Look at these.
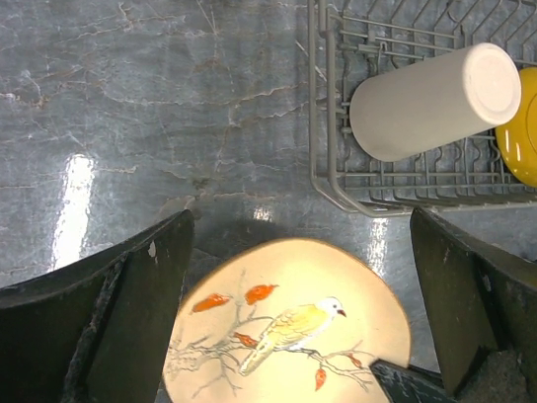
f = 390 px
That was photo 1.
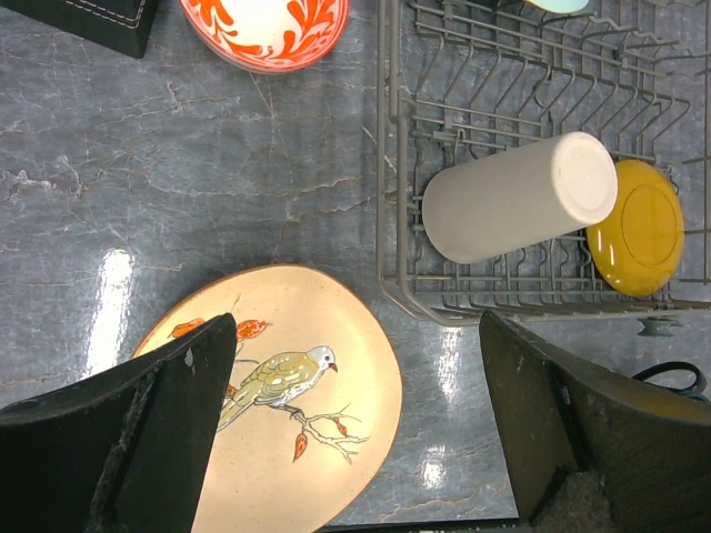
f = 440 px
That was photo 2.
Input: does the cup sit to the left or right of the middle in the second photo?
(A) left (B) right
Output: (B)
